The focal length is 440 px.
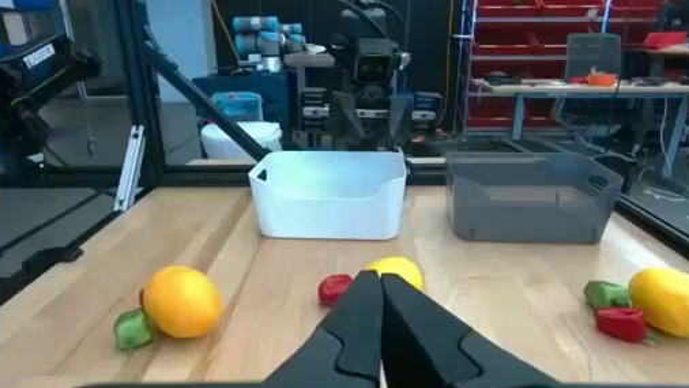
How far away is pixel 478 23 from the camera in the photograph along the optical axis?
4000mm

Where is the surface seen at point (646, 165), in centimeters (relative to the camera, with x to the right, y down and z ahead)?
(239.9, -22.4, 353.1)

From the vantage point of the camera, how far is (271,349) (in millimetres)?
359

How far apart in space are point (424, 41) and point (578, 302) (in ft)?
14.19

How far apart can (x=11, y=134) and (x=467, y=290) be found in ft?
2.62

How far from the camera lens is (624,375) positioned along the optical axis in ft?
1.08

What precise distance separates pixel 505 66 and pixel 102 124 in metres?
3.58

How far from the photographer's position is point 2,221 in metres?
2.90

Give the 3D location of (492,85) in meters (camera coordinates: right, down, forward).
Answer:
(1.052, -0.771, 3.196)

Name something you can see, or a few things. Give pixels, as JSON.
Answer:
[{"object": "grey-brown tray", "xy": [531, 195]}, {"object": "white tray", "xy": [330, 194]}]

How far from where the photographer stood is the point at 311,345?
68 mm

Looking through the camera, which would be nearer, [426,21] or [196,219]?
[196,219]

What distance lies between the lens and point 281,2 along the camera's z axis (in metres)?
4.36

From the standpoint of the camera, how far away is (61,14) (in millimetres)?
3841

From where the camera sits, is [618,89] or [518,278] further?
[618,89]

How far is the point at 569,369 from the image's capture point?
0.33 metres

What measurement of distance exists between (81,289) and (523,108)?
3.44 metres

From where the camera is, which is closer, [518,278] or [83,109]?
[518,278]
